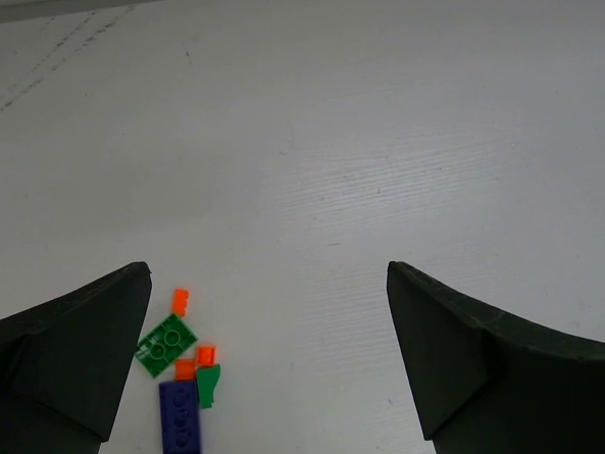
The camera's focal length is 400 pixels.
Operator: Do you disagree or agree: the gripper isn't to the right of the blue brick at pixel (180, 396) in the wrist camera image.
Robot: disagree
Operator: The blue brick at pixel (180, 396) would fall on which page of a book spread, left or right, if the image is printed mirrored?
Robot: right
